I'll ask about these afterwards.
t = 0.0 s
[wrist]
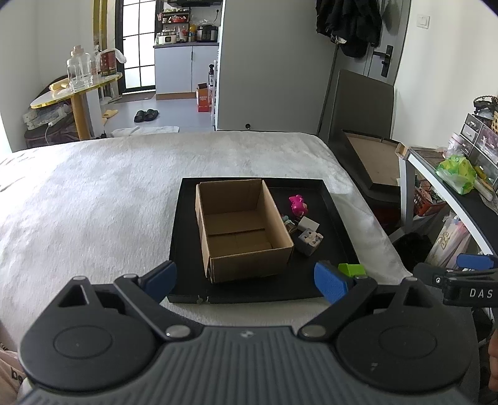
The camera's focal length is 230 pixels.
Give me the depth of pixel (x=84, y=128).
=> About 101.2 cm.
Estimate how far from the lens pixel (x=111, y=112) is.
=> About 219.3 cm.
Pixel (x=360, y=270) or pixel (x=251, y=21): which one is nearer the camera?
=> Pixel (x=360, y=270).
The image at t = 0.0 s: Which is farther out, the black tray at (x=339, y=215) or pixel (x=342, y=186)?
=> Pixel (x=342, y=186).
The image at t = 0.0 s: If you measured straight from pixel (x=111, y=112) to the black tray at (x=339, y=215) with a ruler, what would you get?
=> About 268.4 cm.
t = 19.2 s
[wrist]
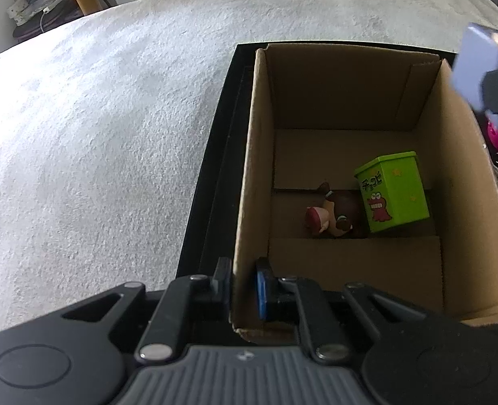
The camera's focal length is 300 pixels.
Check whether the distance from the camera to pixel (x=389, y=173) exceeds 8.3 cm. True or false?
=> True.
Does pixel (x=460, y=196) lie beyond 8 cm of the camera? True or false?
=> True.
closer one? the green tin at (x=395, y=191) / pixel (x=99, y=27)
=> The green tin at (x=395, y=191).
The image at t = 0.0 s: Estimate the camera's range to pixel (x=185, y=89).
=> About 258.8 cm.
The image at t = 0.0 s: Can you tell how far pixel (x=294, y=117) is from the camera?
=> About 184.7 cm.
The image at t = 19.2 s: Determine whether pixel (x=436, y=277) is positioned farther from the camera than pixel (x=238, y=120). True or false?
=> False.
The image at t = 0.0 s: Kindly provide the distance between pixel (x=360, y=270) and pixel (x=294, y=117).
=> About 169.3 cm.
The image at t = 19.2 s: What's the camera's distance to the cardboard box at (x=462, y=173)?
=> About 16.8 cm.
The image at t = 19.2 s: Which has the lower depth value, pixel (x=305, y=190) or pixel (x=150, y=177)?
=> Pixel (x=305, y=190).
